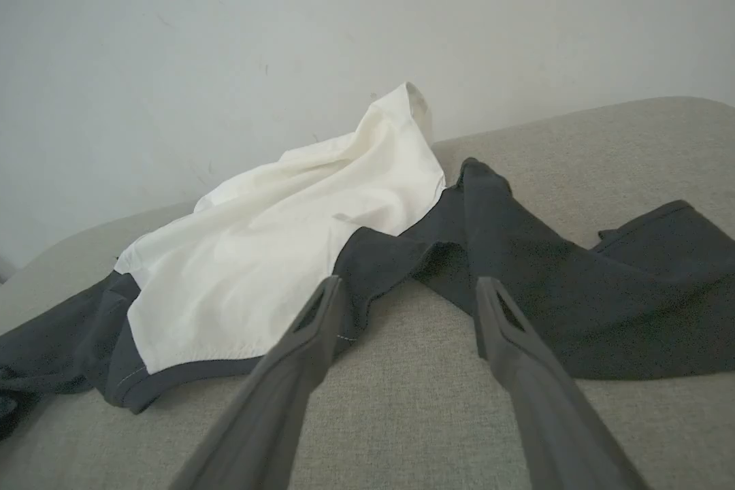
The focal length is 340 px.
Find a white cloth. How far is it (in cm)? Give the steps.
Position in the image: (228, 269)
Endpoints: (135, 339), (430, 145)
Size in pixels = √((430 − 135)² + (339 − 145)²) = 353 px
Actual size ≈ 28.6 cm
Depth = focal length × actual size ÷ size in pixels = 340 × 28.6 ÷ 353 = 27.5 cm
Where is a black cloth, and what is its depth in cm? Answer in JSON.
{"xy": [657, 305], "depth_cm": 16.9}
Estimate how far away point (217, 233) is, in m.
0.34
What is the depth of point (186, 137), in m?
0.60
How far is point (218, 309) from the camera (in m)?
0.26
